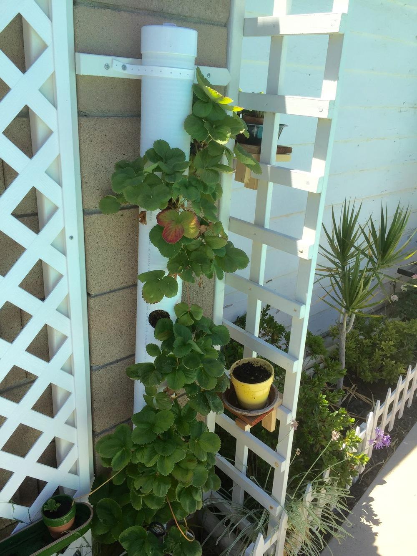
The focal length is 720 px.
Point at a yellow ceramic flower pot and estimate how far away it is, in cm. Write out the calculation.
Pixel: (252, 389)
Opposite edges: (251, 408), (253, 357)
Span in pixels = sqrt((253 - 251)^2 + (408 - 357)^2) = 51 px
Physical span ≈ 14.2 cm
Distance from the camera = focal length * physical span / span in pixels = 720 * 14.2 / 51 = 200.5 cm
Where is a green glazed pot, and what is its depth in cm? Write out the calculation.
Pixel: (61, 521)
Opposite edges: (53, 537), (68, 496)
Span in pixels = sqrt((68 - 53)^2 + (537 - 496)^2) = 44 px
Physical span ≈ 10.8 cm
Distance from the camera = focal length * physical span / span in pixels = 720 * 10.8 / 44 = 176.7 cm
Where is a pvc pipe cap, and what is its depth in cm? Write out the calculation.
Pixel: (168, 39)
Opposite edges: (141, 36), (196, 42)
Span in pixels = sqrt((196 - 141)^2 + (42 - 36)^2) = 55 px
Physical span ≈ 11.9 cm
Distance from the camera = focal length * physical span / span in pixels = 720 * 11.9 / 55 = 155.8 cm
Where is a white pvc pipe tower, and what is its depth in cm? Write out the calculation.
Pixel: (169, 129)
Opposite edges: (139, 410), (172, 26)
Span in pixels = sqrt((172 - 139)^2 + (410 - 26)^2) = 385 px
Physical span ≈ 84.9 cm
Distance from the camera = focal length * physical span / span in pixels = 720 * 84.9 / 385 = 158.8 cm
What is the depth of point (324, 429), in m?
2.295
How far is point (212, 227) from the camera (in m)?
1.690
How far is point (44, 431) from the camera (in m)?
1.755
